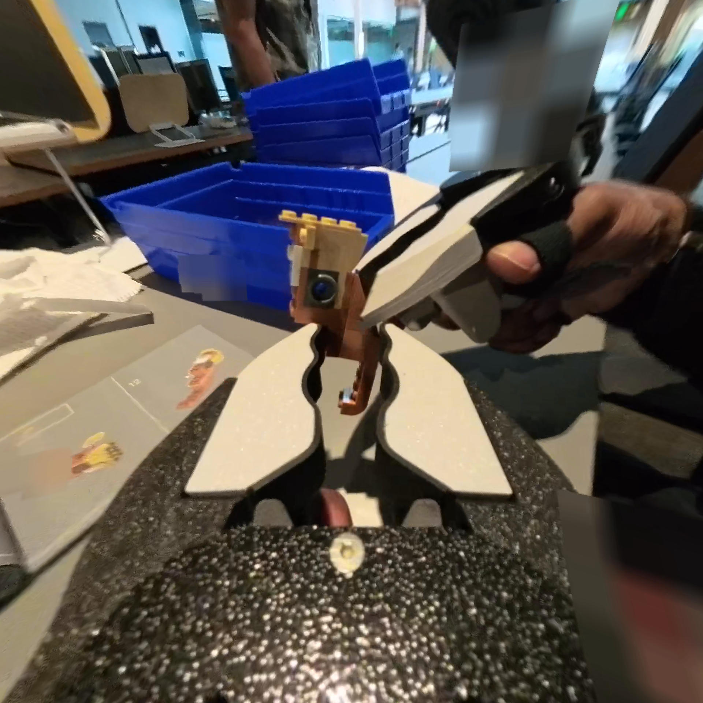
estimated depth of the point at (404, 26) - 186.7 in.
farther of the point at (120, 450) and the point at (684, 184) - The point at (684, 184).
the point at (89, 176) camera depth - 54.7 in.
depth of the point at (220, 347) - 11.5 in.
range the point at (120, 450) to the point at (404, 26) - 277.3 in.
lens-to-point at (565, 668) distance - 1.5 in.
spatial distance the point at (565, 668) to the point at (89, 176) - 80.3 in.
